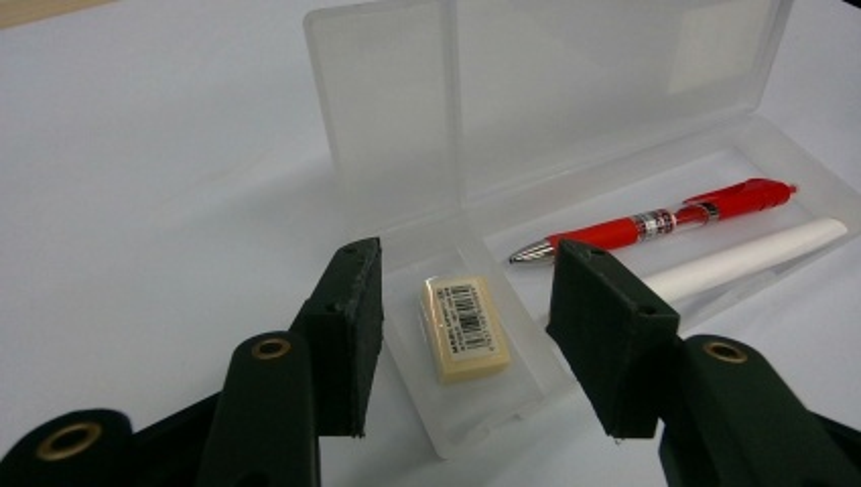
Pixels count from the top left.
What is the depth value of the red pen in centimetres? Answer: 19.7
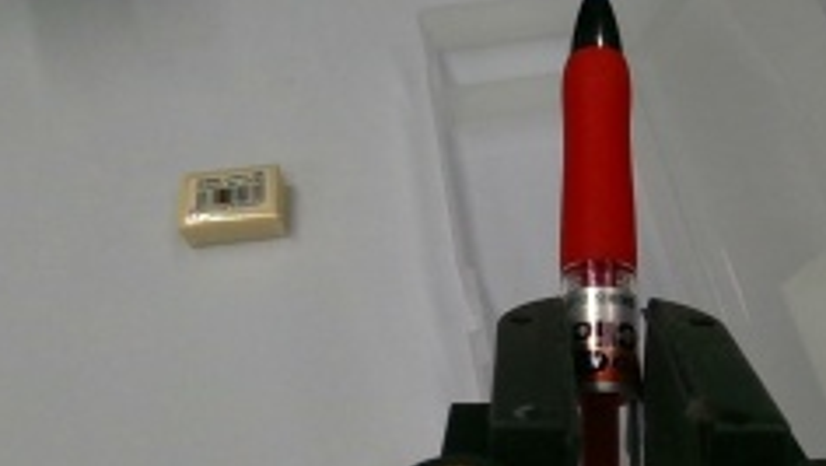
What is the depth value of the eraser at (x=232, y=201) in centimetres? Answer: 24.8
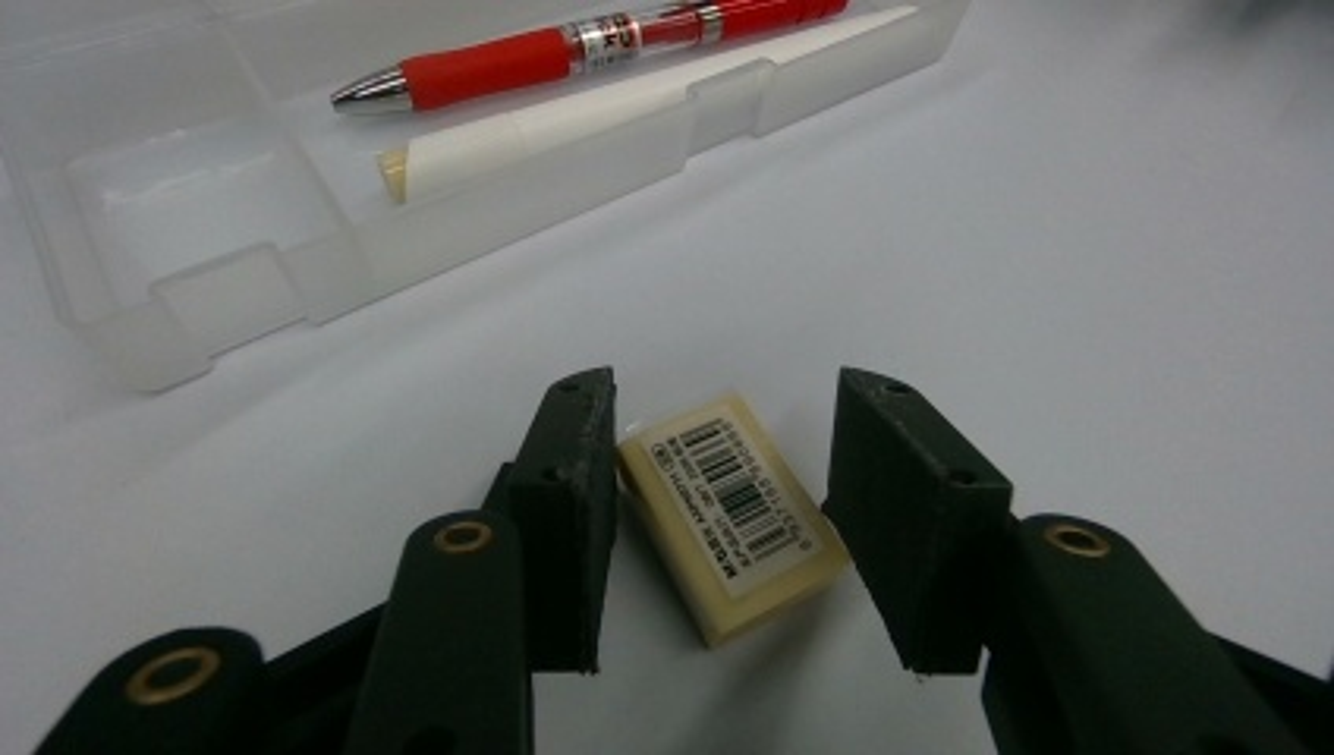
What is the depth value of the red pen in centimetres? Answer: 15.5
